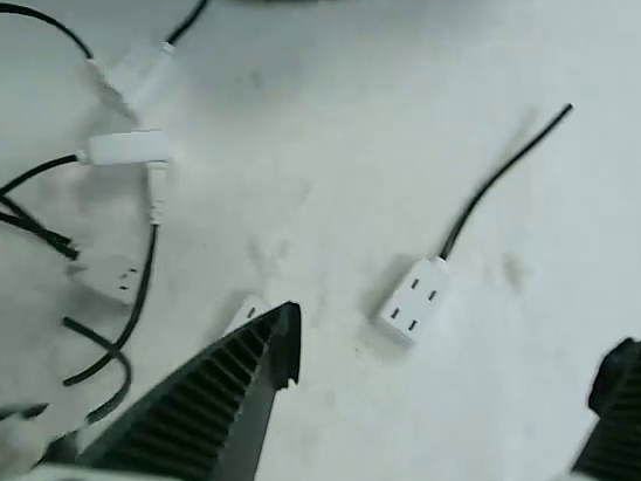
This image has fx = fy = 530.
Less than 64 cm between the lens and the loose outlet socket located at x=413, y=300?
Yes.
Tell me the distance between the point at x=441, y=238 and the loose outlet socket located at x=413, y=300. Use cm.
4.7
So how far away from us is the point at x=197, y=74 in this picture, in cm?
36.7
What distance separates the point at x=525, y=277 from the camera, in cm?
32.6
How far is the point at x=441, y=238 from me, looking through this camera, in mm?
331
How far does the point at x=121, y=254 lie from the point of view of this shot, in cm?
34.7
